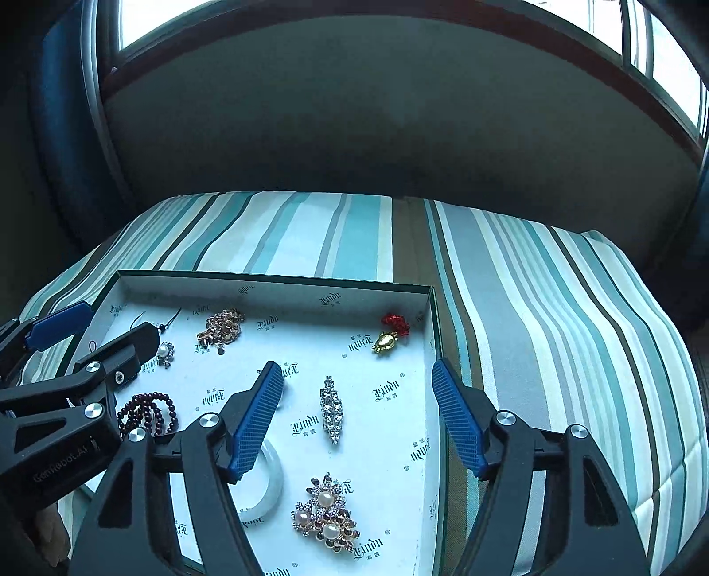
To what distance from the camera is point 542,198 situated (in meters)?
0.54

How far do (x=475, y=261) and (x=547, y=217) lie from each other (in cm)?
50.1

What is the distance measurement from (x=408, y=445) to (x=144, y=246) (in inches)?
17.67

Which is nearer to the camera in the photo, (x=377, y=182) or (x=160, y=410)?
(x=160, y=410)

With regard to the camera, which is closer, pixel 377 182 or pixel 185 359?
pixel 185 359

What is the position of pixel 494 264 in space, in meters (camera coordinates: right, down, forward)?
(0.163, -0.038, 0.291)

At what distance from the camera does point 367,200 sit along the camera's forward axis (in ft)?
1.24

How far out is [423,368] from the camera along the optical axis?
0.19 m

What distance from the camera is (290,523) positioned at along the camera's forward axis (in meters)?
0.12

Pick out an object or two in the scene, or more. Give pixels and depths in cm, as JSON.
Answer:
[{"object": "striped cloth", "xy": [554, 332], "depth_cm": 20.5}, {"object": "white-lined tray", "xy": [275, 290], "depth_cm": 21.1}, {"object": "pearl cluster brooch", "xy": [327, 514], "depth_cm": 10.8}, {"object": "rhinestone clip", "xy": [333, 410], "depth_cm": 16.0}]

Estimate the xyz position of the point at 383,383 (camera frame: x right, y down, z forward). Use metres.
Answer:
(0.018, 0.060, 0.181)

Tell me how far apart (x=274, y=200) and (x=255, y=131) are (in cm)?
30.2

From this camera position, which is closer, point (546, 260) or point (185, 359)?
point (185, 359)

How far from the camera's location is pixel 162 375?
0.18 meters

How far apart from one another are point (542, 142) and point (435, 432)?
652 millimetres

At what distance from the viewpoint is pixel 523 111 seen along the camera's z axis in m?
0.40

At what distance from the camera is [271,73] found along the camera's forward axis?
40.8 centimetres

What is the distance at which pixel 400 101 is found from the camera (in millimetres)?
445
